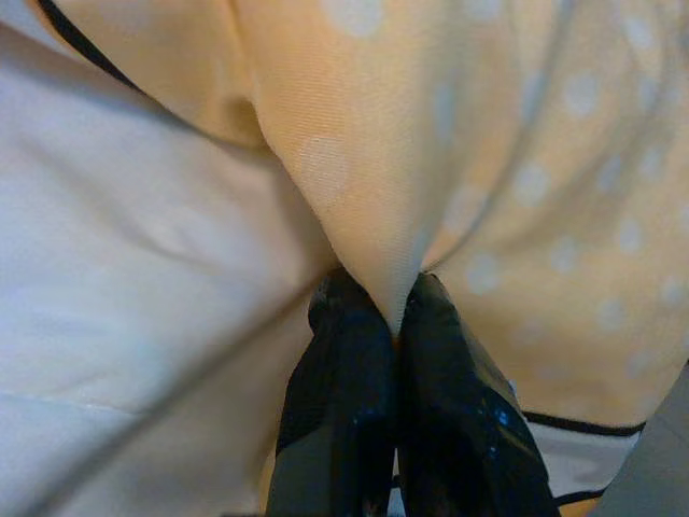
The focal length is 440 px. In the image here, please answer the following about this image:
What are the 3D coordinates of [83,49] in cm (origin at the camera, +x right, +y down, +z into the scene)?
(-4.0, -3.2, 6.5)

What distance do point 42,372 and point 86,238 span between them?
0.93 inches

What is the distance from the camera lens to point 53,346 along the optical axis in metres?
0.074

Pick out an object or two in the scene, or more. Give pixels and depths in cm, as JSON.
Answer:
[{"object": "dotted yellow cloth", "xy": [431, 139], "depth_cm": 6.8}]

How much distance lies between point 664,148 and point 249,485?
138mm

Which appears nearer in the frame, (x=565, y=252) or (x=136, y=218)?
(x=136, y=218)

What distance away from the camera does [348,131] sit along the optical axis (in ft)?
0.202

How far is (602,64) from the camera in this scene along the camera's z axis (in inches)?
3.69

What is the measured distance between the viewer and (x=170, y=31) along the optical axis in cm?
6.3

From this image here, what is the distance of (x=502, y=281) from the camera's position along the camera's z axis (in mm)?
104

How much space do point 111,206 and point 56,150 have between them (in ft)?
0.044

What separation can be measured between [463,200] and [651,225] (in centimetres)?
6.3

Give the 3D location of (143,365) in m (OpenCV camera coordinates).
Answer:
(-0.037, 0.019, 0.078)

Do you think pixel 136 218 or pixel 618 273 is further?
pixel 618 273

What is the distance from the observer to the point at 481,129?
82mm

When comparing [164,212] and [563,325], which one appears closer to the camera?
[164,212]

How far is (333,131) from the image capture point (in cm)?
6.2

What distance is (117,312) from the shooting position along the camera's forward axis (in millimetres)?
78
